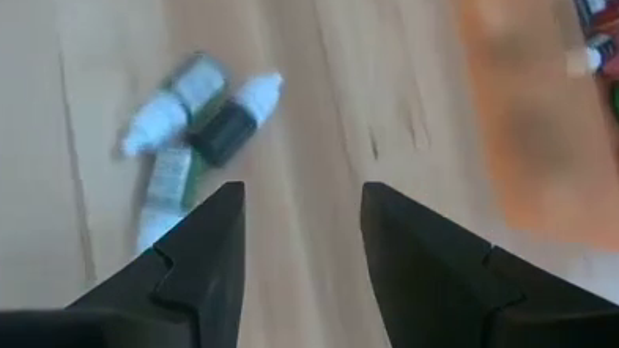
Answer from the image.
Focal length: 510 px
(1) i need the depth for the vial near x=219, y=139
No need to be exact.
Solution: 20 cm
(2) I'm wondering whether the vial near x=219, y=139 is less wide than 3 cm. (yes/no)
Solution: Yes
